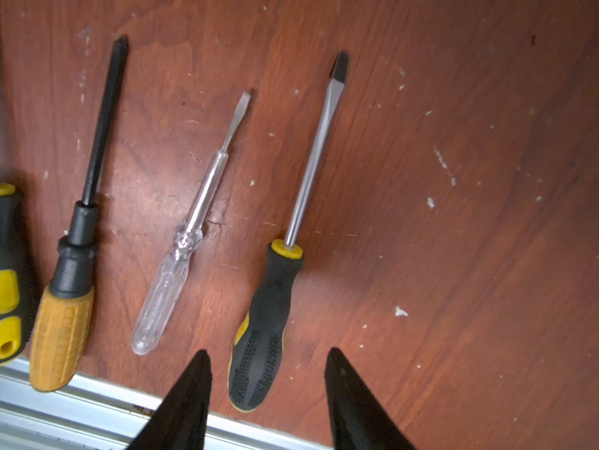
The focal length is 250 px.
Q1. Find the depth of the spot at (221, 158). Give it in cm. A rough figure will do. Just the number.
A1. 10

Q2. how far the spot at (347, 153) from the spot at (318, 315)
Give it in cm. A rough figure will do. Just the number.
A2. 8

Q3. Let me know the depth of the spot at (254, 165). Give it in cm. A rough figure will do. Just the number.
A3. 11

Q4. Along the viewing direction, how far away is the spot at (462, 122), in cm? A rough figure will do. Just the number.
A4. 11

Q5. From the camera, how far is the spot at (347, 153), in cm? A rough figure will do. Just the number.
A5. 11

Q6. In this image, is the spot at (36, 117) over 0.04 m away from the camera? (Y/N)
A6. Y.

